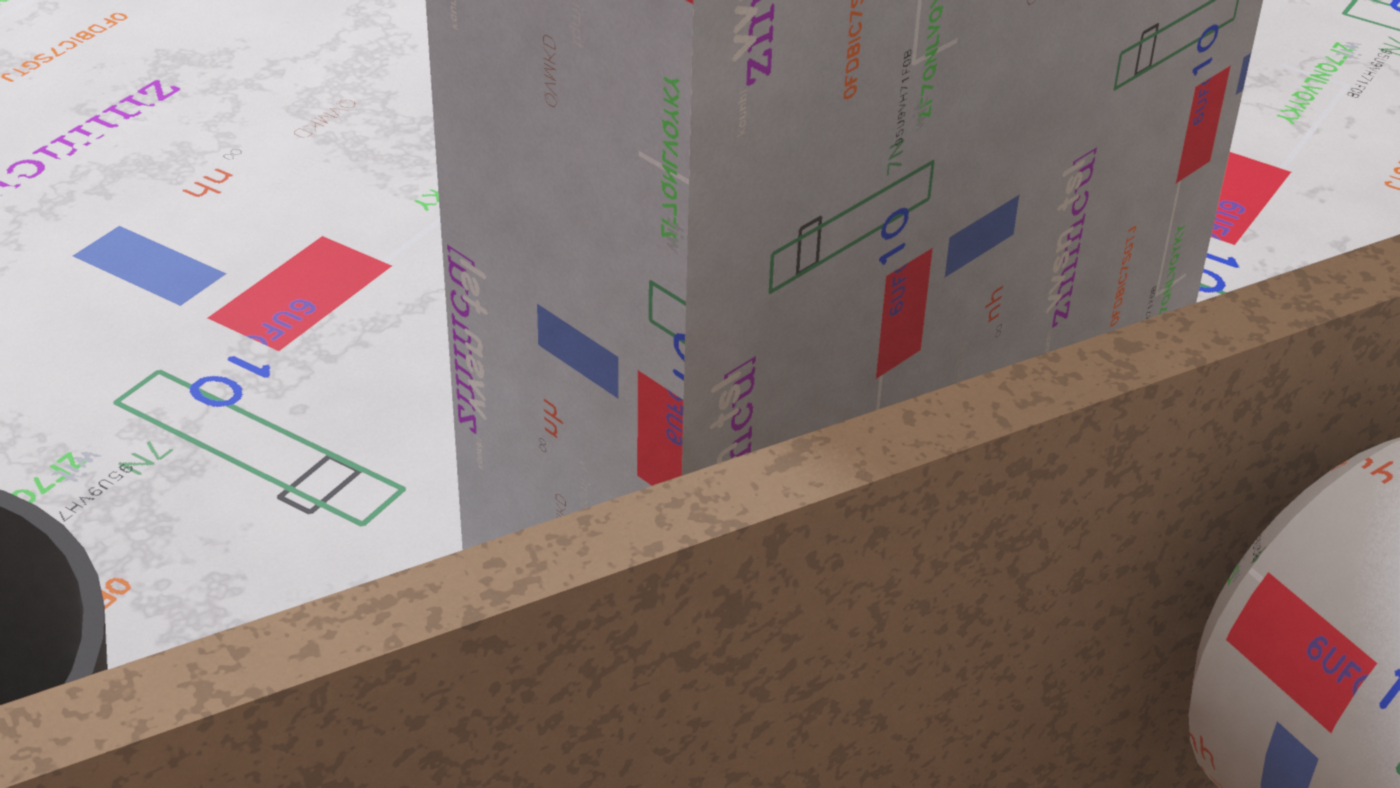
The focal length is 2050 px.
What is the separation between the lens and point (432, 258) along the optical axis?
20.82 inches

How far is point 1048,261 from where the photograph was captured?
416 mm

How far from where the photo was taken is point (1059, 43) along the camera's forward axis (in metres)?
0.378

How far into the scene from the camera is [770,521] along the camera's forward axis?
279 millimetres

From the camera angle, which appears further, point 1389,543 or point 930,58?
point 930,58

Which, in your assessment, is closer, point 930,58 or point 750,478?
point 750,478

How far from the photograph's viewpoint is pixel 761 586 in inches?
11.28

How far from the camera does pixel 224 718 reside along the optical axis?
0.250 m

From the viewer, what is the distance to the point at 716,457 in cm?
35.9

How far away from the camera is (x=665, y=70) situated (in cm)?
30.8

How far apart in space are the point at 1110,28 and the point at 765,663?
6.20 inches

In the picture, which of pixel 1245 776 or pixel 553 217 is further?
pixel 553 217

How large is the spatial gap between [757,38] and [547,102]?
0.134 feet

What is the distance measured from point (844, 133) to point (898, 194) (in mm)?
25

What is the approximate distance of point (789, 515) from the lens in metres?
0.280

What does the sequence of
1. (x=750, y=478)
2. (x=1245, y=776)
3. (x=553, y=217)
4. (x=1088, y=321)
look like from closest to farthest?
1. (x=750, y=478)
2. (x=1245, y=776)
3. (x=553, y=217)
4. (x=1088, y=321)

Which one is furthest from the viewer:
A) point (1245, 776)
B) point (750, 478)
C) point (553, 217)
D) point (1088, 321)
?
point (1088, 321)

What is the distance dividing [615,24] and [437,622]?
0.331 ft

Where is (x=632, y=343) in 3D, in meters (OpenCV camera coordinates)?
(-0.011, -0.009, 0.347)

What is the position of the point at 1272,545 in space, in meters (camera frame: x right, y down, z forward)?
(0.086, 0.023, 0.308)

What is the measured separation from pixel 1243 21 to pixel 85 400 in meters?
0.275

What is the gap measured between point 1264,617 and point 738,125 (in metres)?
0.109

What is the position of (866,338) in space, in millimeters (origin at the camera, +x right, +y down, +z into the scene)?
(31, -10, 377)
